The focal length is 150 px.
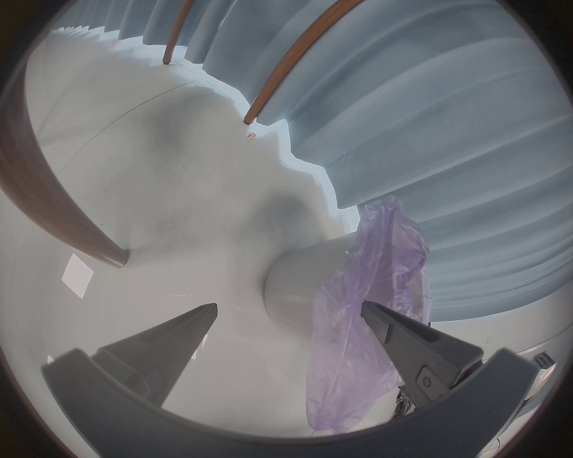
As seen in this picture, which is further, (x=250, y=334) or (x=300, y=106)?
(x=300, y=106)

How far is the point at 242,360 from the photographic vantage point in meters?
0.219

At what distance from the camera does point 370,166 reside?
0.359m

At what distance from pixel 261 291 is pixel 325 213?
0.316 meters

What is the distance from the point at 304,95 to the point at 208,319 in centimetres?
50.5

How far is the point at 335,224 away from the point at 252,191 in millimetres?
315

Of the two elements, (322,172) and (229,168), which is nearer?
(229,168)

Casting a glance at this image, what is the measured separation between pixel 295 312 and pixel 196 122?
0.432 metres

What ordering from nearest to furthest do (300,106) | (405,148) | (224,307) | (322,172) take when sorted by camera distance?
(224,307) → (405,148) → (300,106) → (322,172)

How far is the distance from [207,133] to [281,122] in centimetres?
26.5

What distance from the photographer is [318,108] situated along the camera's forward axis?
34.0cm

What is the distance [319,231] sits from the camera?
1.477 feet

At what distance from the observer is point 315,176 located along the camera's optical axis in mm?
492

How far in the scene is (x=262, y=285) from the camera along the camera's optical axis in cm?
29.4

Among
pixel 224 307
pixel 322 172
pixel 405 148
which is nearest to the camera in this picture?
pixel 224 307

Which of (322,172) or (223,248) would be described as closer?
(223,248)

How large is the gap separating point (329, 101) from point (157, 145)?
39.7cm

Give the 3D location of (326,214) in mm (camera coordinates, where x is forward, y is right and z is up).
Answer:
(488, 128, 47)

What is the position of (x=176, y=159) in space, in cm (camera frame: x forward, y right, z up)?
(23.6, -20.7, 13.1)

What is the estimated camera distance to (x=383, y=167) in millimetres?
333

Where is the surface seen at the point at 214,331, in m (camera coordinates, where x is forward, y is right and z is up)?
(0.211, -0.119, -0.169)

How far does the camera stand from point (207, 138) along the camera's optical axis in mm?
289

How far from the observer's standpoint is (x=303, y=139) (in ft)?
1.221
